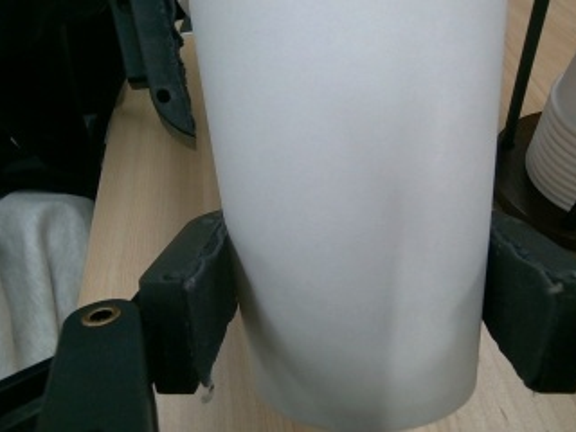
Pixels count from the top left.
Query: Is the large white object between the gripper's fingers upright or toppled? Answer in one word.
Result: Upright
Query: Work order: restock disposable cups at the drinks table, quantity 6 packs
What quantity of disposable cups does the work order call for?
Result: 6 packs
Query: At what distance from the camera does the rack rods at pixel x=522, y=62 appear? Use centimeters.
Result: 19.0 cm
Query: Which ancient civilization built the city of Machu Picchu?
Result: The Inca civilization built Machu Picchu.
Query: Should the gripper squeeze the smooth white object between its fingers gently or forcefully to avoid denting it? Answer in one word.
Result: Gently
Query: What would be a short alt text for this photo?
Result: Gripper around a white cylindrical object
